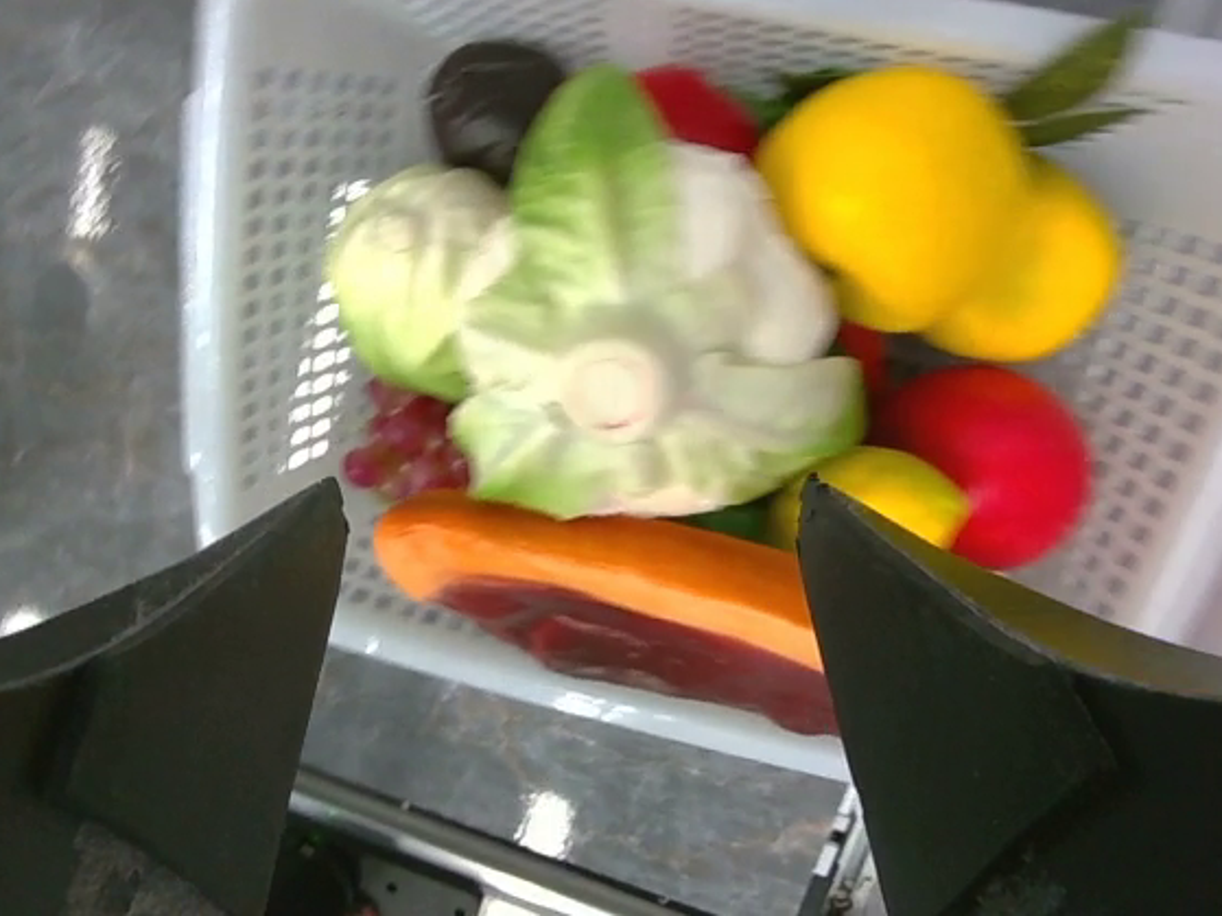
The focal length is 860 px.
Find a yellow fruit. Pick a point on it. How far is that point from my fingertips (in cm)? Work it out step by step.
Where the fingertips would meet: pixel (568, 512), depth ≈ 14.9 cm
Yellow fruit: pixel (897, 171), depth ≈ 23.3 cm
Ahead = object depth − fingertip depth = 23.3 − 14.9 = 8.4 cm
Right of the fingertips ≈ 8.9 cm
Down from the fingertips ≈ -8.2 cm
Total distance = √(ahead² + right² + down²) = √(8.4² + 8.9² + (-8.2)²) = 14.7 cm
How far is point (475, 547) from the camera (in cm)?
29.2
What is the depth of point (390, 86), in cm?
34.1
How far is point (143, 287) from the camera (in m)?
0.435
